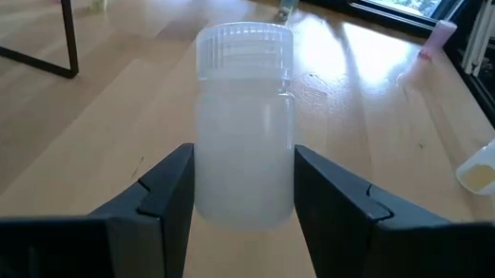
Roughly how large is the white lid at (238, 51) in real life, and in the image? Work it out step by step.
Real size ≈ 2.9 cm
Edges: (197, 51), (293, 51)
Apparent size = 293 - 197 = 96 px
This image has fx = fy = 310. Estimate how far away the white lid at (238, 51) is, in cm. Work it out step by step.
Distance from the camera = focal length * real size / apparent size = 310 * 2.9 / 96 = 9.4 cm
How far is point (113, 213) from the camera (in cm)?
6.2
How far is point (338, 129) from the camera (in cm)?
34.2
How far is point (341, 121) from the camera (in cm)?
35.4
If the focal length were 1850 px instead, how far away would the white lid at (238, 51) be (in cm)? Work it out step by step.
Distance from the camera = focal length * real size / apparent size = 1850 * 2.9 / 96 = 55.9 cm
